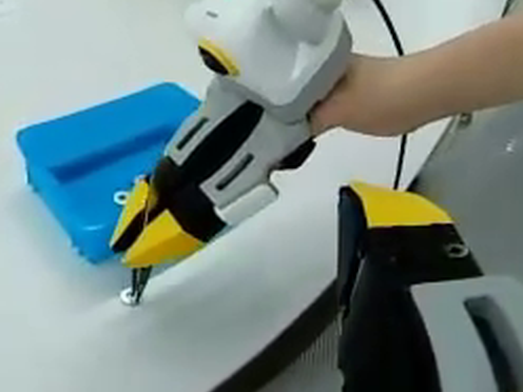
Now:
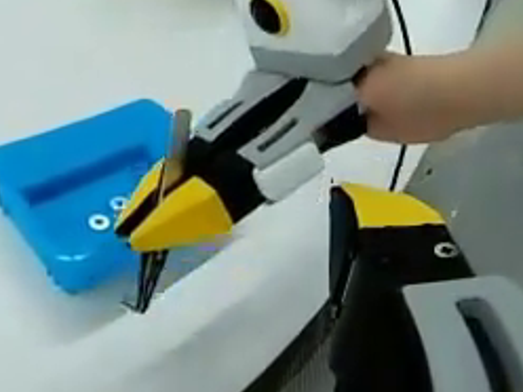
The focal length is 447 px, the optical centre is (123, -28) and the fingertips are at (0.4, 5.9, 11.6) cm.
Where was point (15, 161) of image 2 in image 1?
[45, 141]
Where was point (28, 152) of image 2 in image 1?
[57, 133]
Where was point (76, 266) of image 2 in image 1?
[101, 237]
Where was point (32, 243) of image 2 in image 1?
[60, 218]
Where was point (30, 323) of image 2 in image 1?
[56, 292]
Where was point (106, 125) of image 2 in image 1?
[130, 107]
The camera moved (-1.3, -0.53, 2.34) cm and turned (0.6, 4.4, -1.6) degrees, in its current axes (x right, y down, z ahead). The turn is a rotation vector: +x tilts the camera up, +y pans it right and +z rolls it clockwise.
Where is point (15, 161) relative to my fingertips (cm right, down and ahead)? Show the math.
Same point in image 1: (45, 141)
Lens distortion: too large to triangulate
Estimated depth ≈ 32.1 cm
Right of the camera ≈ -8.4 cm
Down from the camera ≈ 14.8 cm
From the fingertips = (right, down, depth) - fingertips = (-8.4, 14.8, 32.1) - (0.4, 5.9, 11.6) = (-8.8, 8.9, 20.5) cm
Between the fingers? no
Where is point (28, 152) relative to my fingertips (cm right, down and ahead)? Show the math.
Same point in image 1: (57, 133)
Lens distortion: too large to triangulate
Estimated depth ≈ 32.8 cm
Right of the camera ≈ -7.5 cm
Down from the camera ≈ 14.3 cm
From the fingertips = (right, down, depth) - fingertips = (-7.5, 14.3, 32.8) - (0.4, 5.9, 11.6) = (-7.9, 8.4, 21.2) cm
Between the fingers? no
